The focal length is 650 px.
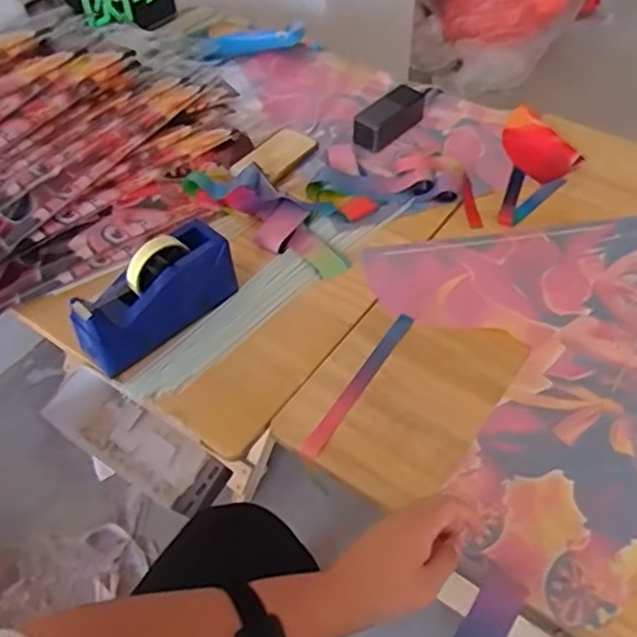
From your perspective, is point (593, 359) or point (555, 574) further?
point (593, 359)

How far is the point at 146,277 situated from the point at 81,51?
448 mm

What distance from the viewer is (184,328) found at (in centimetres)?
82.6

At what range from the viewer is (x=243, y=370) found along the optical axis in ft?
2.587

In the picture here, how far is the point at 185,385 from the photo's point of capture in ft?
2.541

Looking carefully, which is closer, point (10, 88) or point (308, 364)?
point (308, 364)

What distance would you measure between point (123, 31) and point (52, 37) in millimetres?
110

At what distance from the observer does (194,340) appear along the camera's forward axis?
2.671 ft

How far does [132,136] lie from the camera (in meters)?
0.961

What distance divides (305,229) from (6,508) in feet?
2.553

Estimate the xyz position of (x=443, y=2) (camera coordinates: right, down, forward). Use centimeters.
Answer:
(38.5, -97.4, 200.4)

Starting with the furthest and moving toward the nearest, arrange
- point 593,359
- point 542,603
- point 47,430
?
point 47,430
point 593,359
point 542,603

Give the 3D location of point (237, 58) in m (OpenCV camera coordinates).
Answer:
(-0.146, -0.468, 1.169)

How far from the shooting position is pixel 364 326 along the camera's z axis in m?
0.823

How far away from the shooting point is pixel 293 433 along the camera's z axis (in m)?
0.726

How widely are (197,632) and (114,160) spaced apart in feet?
2.298

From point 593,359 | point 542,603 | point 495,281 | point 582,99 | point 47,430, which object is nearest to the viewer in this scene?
point 542,603

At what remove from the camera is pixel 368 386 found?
0.766 metres

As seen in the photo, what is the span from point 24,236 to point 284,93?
0.513 meters

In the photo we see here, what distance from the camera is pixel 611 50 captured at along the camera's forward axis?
2.073 meters

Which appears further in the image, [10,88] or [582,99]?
[582,99]

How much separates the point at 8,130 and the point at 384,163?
54.7 cm

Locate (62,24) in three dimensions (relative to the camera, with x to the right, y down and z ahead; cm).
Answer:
(-40.7, -46.7, 103.2)
